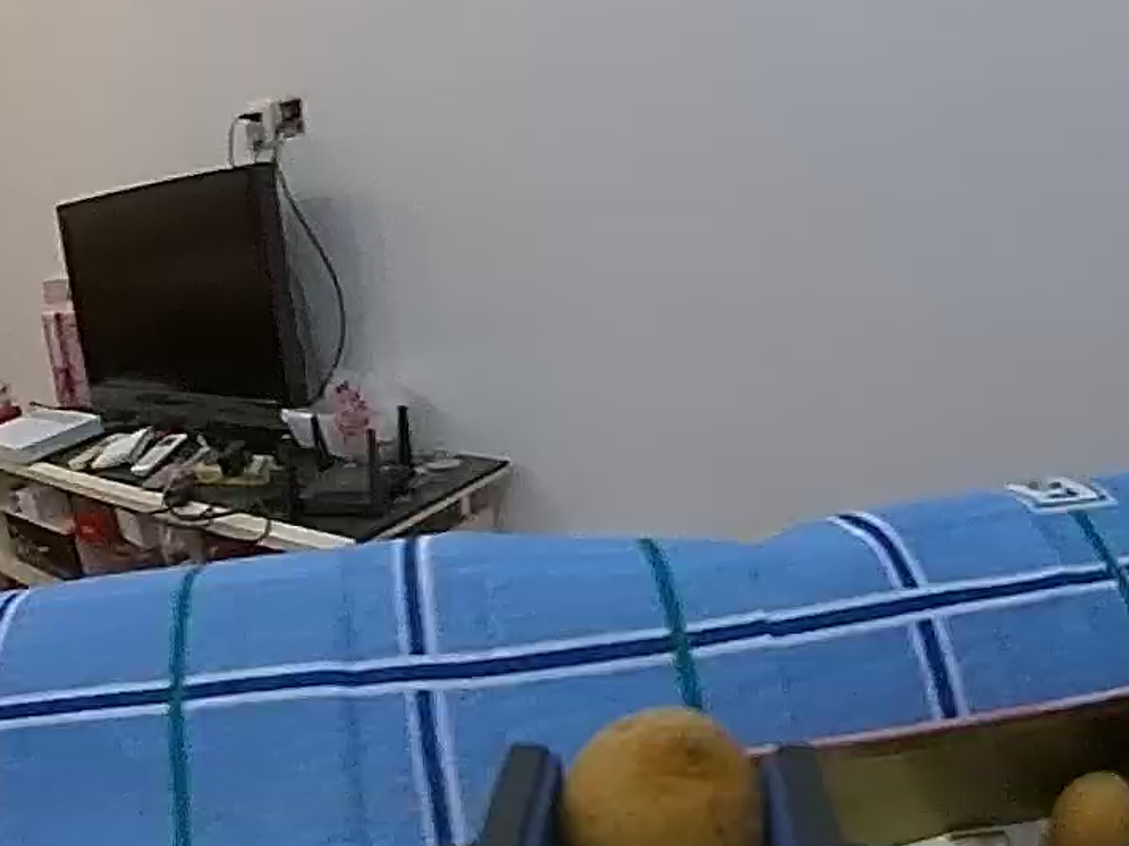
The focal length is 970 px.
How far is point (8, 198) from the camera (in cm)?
217.0
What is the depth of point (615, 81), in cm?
127.5
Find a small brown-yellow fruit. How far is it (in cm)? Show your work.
Position in the image: (665, 838)
Edge pixels: (562, 820), (760, 820)
Span in the image = 760 − 562 = 198 px
Actual span ≈ 2.3 cm
Distance = focal length × actual span / span in the image = 970 × 2.3 / 198 = 11.3 cm
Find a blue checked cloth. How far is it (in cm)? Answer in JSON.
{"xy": [129, 789], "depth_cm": 25.2}
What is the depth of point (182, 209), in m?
1.578
